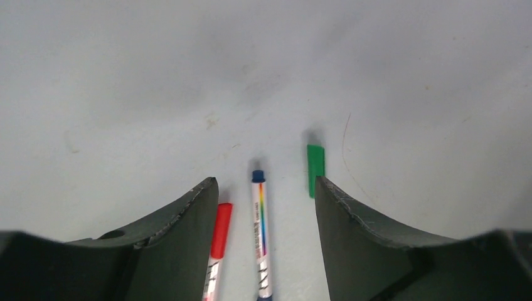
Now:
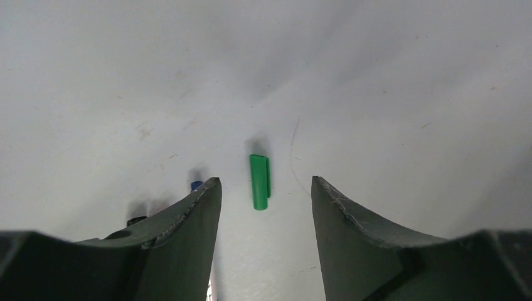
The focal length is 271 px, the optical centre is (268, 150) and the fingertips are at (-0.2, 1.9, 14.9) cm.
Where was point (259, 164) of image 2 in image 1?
[315, 154]
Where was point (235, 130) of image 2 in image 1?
[293, 122]
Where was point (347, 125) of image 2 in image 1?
[394, 119]
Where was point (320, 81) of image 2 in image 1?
[368, 77]
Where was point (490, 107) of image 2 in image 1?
[525, 103]
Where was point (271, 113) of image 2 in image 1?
[326, 107]
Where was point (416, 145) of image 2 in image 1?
[458, 138]
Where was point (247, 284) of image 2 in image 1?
[300, 277]
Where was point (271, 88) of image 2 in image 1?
[325, 83]
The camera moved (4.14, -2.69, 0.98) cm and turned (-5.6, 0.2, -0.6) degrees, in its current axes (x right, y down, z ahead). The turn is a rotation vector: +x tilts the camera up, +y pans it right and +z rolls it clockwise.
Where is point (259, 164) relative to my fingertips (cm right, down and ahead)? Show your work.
Same point in image 1: (315, 154)
Lens distortion: small
Without the rotation = (315, 154) rotated by (5.6, -0.2, 0.6) degrees = (314, 128)
Parallax in x = 314 - 259 = 55 px
Pixels from centre = 314 - 268 = 46 px
Depth = (focal length * move right - pixels from centre * move ahead) / parallax = (271 * 4.14 - 46 * 0.98) / 55 = (1121.94 - 45.08) / 55 = 1076.86 / 55 = 19.6 cm
Right of the camera = (x - centre x) * depth / focal length = (259 - 268) * 19.6 / 271 = -0.7 cm
Down from the camera = (y - centre y) * depth / focal length = (164 - 150) * 19.6 / 271 = 1.0 cm
From the fingertips = (right, down, depth) - fingertips = (-0.7, 1.0, 19.6) - (-0.2, 1.9, 14.9) = (-0.5, -0.9, 4.7) cm
Between the fingers? no
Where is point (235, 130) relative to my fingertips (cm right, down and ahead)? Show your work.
Same point in image 1: (293, 122)
Lens distortion: small
Without the rotation = (293, 122) rotated by (5.6, -0.2, 0.6) degrees = (293, 95)
Parallax in x = 293 - 235 = 58 px
Pixels from centre = 293 - 268 = 25 px
Depth = (focal length * move right - pixels from centre * move ahead) / parallax = (271 * 4.14 - 25 * 0.98) / 58 = (1121.94 - 24.5) / 58 = 1097.44 / 58 = 18.9 cm
Right of the camera = (x - centre x) * depth / focal length = (235 - 268) * 18.9 / 271 = -2.3 cm
Down from the camera = (y - centre y) * depth / focal length = (130 - 150) * 18.9 / 271 = -1.4 cm
From the fingertips = (right, down, depth) - fingertips = (-2.3, -1.4, 18.9) - (-0.2, 1.9, 14.9) = (-2.1, -3.3, 4.0) cm
Between the fingers? no
